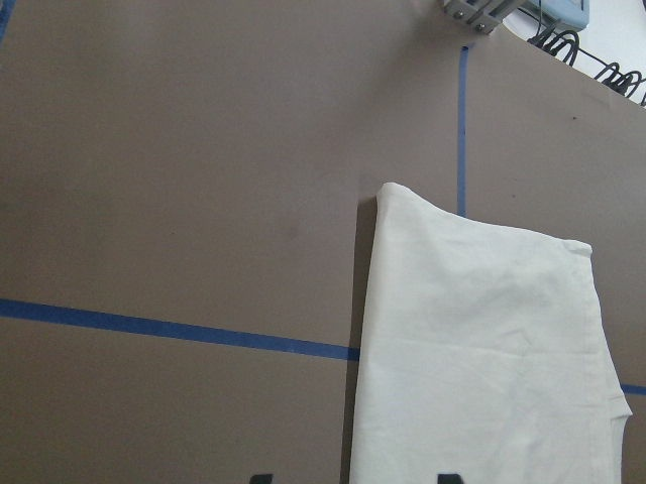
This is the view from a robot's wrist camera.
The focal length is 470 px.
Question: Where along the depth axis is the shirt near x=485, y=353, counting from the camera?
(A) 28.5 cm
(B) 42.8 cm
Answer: B

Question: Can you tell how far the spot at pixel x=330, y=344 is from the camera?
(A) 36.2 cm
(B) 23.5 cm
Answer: A

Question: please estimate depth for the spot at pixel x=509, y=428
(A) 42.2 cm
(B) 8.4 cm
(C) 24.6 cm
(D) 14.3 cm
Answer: A

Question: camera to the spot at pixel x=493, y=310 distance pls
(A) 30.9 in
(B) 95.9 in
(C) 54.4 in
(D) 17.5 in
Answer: D

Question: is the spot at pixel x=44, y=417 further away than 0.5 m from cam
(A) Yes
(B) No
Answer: B

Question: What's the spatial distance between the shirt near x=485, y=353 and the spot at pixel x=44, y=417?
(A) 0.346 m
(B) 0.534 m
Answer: A

